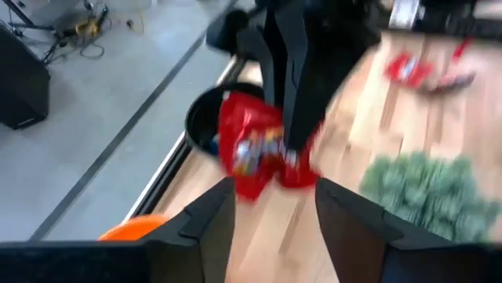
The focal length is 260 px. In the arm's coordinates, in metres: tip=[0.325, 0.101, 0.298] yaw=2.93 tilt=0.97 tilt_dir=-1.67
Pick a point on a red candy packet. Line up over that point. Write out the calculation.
Red candy packet: at (253, 154)
Spot straight below the gripper: (294, 280)
Gap right in the image ≈ -0.012 m
Gap up in the image ≈ 0.029 m
Image right, in the arm's axes = (cos(yaw), sin(yaw)) = (cos(2.93), sin(2.93)) = (-0.978, 0.210)
Image up, in the arm's axes = (-sin(yaw), cos(yaw)) = (-0.210, -0.978)
Move = gap right × image right + gap up × image up = -0.012 × (-0.978, 0.210) + 0.029 × (-0.210, -0.978) = (0.006, -0.031) m
Target = tip + move = (0.325, 0.101) + (0.006, -0.031) = (0.331, 0.070) m
Distance to move = √(0.006² + (-0.031)²) = 0.032 m
Lined up before moving (within 0.02 m)? 0.032 ≥ 0.02, so no
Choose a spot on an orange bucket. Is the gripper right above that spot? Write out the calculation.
Orange bucket: at (129, 231)
Spot straight below the gripper: (294, 280)
Gap right in the image ≈ -0.187 m
Gap up in the image ≈ 0.040 m
Image right, in the arm's axes = (cos(yaw), sin(yaw)) = (cos(2.93), sin(2.93)) = (-0.978, 0.210)
Image up, in the arm's axes = (-sin(yaw), cos(yaw)) = (-0.210, -0.978)
Move = gap right × image right + gap up × image up = -0.187 × (-0.978, 0.210) + 0.040 × (-0.210, -0.978) = (0.174, -0.078) m
Target = tip + move = (0.325, 0.101) + (0.174, -0.078) = (0.499, 0.023) m
Distance to move = √(0.174² + (-0.078)²) = 0.191 m
Lined up (within 0.02 m)? 0.191 ≥ 0.02, so no
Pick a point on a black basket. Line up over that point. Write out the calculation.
Black basket: at (201, 121)
Spot straight below the gripper: (294, 280)
Gap right in the image ≈ -0.134 m
Gap up in the image ≈ 0.231 m
Image right, in the arm's axes = (cos(yaw), sin(yaw)) = (cos(2.93), sin(2.93)) = (-0.978, 0.210)
Image up, in the arm's axes = (-sin(yaw), cos(yaw)) = (-0.210, -0.978)
Move = gap right × image right + gap up × image up = -0.134 × (-0.978, 0.210) + 0.231 × (-0.210, -0.978) = (0.083, -0.254) m
Target = tip + move = (0.325, 0.101) + (0.083, -0.254) = (0.408, -0.153) m
Distance to move = √(0.083² + (-0.254)²) = 0.267 m
Lined up before moving (within 0.02 m)? 0.267 ≥ 0.02, so no
